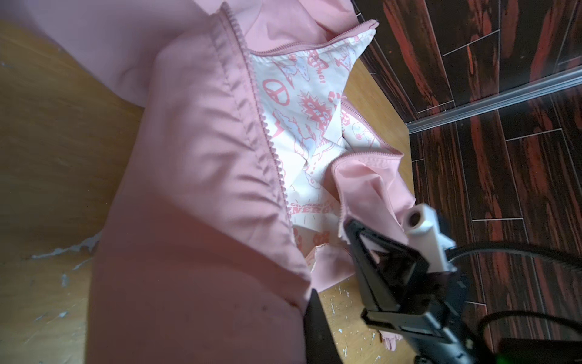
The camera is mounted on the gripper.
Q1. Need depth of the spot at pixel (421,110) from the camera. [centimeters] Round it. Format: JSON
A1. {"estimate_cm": 75}

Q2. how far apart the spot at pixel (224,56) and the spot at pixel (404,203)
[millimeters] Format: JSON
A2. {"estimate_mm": 340}

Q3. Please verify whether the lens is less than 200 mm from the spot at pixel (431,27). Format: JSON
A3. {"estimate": false}

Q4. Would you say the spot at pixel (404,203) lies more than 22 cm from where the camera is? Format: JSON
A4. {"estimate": true}

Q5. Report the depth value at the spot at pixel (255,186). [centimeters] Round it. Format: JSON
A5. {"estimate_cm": 9}

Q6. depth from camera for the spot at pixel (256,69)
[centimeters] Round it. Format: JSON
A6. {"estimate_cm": 19}

